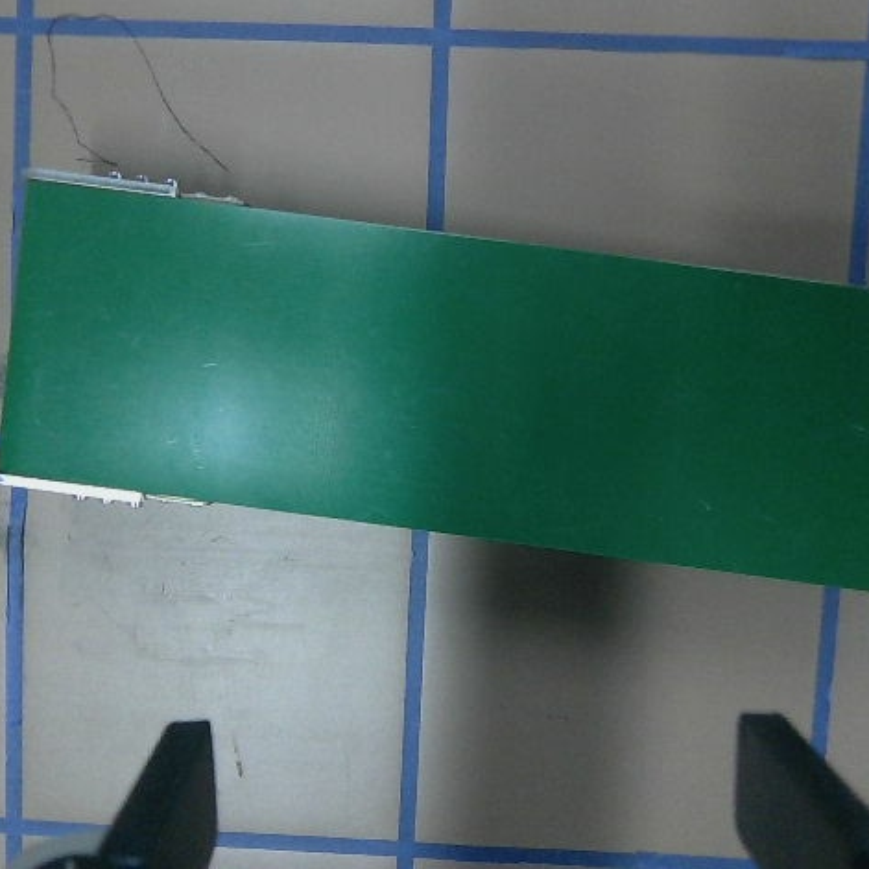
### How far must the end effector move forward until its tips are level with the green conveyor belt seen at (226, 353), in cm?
27.6

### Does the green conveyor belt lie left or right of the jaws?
left

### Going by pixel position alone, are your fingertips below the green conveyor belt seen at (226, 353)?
yes

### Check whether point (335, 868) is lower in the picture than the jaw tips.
yes

